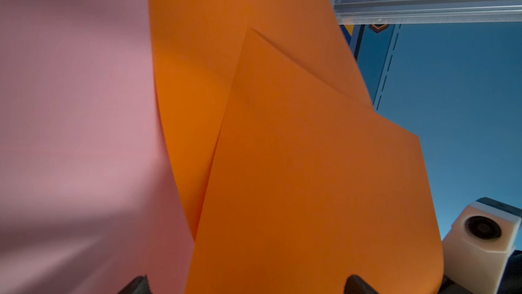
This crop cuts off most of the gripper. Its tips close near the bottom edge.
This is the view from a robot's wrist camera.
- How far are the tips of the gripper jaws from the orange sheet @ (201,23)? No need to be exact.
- Approx. 0.13 m
